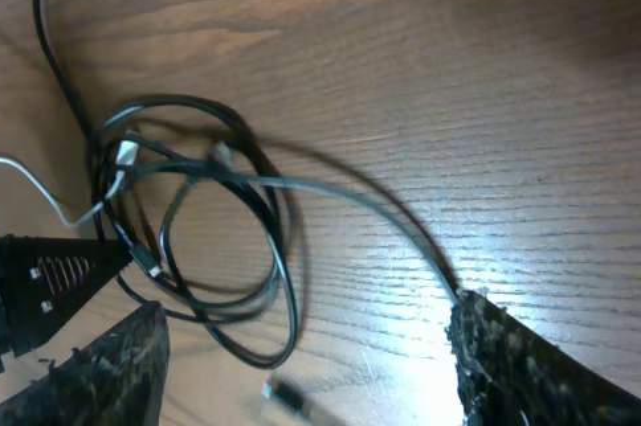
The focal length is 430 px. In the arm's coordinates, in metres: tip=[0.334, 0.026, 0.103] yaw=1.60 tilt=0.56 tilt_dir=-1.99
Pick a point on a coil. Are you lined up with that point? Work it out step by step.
Coil: at (278, 236)
Spot straight below the gripper: (428, 221)
Offset right in the picture ≈ -0.081 m
Offset up in the picture ≈ -0.021 m
Picture right, in the arm's axes = (cos(yaw), sin(yaw)) = (cos(1.60), sin(1.60)) = (-0.029, 1.000)
Picture up, in the arm's axes = (-sin(yaw), cos(yaw)) = (-1.000, -0.029)
Move = offset right × picture right + offset up × picture up = -0.081 × (-0.029, 1.000) + (-0.021) × (-1.000, -0.029) = (0.023, -0.080) m
Target = tip + move = (0.334, 0.026) + (0.023, -0.080) = (0.357, -0.054) m
Distance to move = √(0.023² + (-0.080)²) = 0.083 m
Lined up (within 0.02 m)? 0.083 ≥ 0.02, so no
